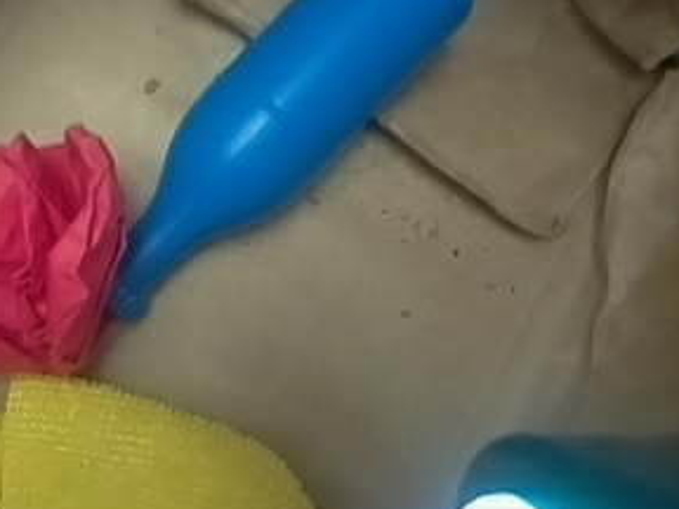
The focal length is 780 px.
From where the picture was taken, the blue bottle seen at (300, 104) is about 17.9 centimeters away.
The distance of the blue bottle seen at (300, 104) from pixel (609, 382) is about 10.6 centimeters.
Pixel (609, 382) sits 21.4 centimeters from the camera.
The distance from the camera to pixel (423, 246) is 21.6 centimeters.
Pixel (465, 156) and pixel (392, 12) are 5.1 centimeters apart.
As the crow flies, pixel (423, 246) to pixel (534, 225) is 3.1 centimeters.
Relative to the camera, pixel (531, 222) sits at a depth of 22.5 centimeters.
